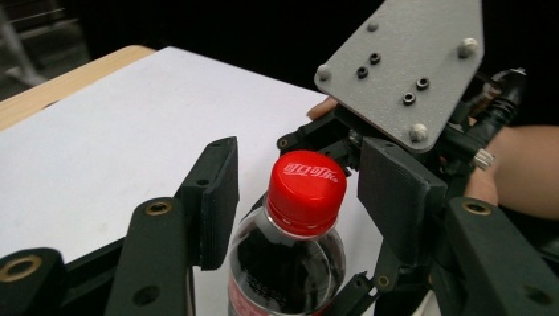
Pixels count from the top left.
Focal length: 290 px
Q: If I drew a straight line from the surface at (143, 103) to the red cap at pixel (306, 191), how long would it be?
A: Approximately 0.412 m.
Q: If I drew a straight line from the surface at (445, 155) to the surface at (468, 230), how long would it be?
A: Approximately 0.091 m.
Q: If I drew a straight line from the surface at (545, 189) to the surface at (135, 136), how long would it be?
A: Approximately 0.461 m.
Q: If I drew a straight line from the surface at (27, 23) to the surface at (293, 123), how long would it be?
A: Approximately 2.235 m.
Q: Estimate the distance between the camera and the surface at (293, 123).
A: That's 0.462 m.
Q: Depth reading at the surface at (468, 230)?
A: Looks like 0.062 m.
